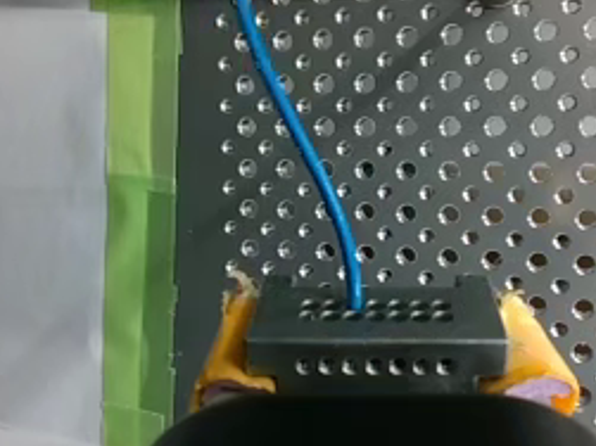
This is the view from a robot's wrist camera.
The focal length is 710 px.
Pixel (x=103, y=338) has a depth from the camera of 16 inches.
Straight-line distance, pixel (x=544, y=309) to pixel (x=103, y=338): 9 inches.
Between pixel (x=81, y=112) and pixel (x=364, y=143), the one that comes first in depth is pixel (x=364, y=143).
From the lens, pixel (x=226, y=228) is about 14 inches away.
